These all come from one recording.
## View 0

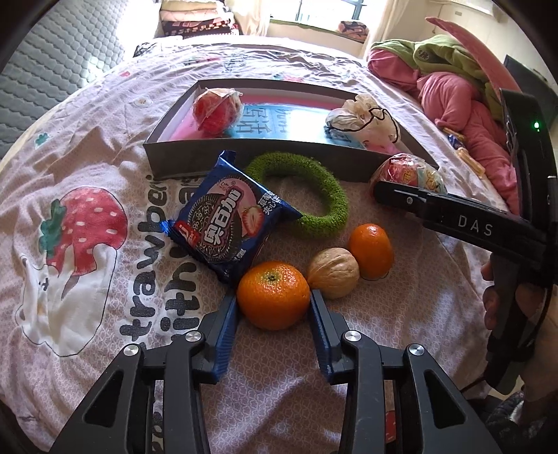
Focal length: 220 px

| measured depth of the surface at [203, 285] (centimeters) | 12.3 |
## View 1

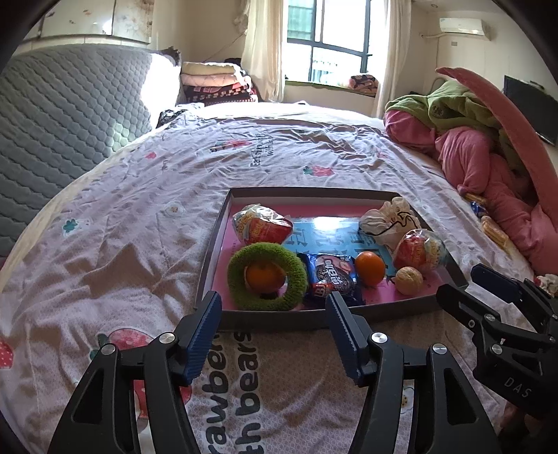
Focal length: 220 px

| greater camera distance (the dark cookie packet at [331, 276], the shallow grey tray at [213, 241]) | shallow grey tray |
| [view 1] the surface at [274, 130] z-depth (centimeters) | 67.2 |
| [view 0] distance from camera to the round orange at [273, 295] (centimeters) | 10.0 |
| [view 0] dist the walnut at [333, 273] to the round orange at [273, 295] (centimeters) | 4.1 |
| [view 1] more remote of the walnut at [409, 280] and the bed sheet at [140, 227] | bed sheet |
